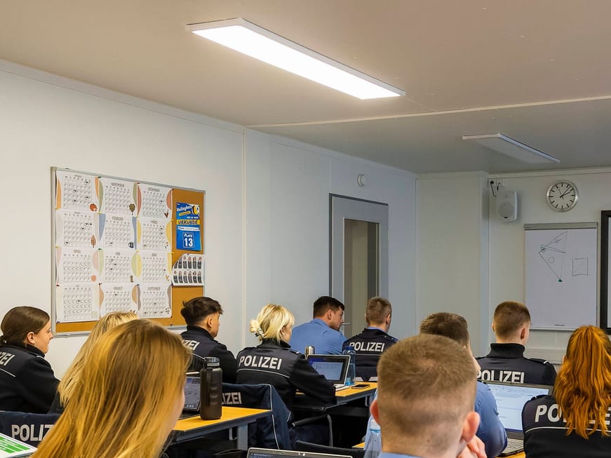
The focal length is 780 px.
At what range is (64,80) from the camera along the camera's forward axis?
15.9ft

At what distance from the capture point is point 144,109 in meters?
5.34

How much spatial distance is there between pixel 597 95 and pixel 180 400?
12.5ft

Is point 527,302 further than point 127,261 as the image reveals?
Yes

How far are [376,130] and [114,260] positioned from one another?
7.19ft

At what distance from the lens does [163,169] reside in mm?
5433

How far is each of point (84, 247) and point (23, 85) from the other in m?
0.95

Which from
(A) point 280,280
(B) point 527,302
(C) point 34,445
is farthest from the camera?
(B) point 527,302

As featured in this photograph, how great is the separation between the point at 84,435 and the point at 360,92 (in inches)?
139

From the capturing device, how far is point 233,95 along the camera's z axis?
510 centimetres

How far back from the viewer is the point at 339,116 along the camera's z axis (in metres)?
5.58

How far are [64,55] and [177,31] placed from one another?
82 centimetres

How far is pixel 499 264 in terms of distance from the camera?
8061 millimetres

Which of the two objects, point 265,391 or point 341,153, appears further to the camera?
point 341,153

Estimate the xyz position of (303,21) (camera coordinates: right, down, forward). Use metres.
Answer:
(0.01, -0.92, 3.62)

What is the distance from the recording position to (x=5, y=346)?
3939 mm

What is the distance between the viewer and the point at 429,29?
11.9 ft

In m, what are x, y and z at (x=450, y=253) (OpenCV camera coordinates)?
(1.50, 0.25, 7.98)

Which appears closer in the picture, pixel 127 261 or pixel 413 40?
pixel 413 40

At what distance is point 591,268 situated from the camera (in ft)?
24.5

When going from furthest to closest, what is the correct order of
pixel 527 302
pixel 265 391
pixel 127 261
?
pixel 527 302, pixel 127 261, pixel 265 391

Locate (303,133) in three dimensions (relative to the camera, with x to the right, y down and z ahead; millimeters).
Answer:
(5, -736, 6274)

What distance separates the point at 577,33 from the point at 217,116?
9.47ft
